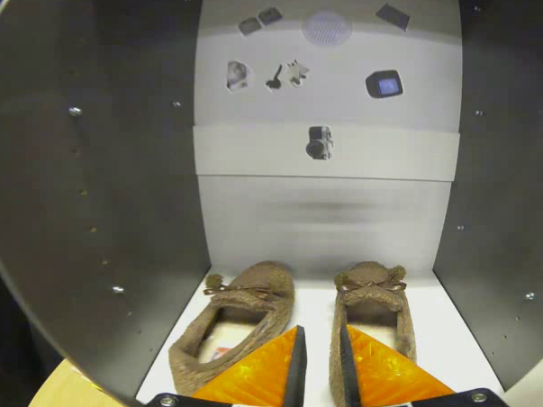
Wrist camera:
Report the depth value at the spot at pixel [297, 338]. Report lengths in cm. 13.2 centimeters
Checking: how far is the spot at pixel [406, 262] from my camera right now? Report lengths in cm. 38.5 centimeters
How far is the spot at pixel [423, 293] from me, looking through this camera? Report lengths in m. 0.331 meters
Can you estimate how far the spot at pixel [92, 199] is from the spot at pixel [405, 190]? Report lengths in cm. 34.4 centimeters
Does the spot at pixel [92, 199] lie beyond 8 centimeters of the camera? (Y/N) Y
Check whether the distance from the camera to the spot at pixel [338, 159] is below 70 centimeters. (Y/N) Y
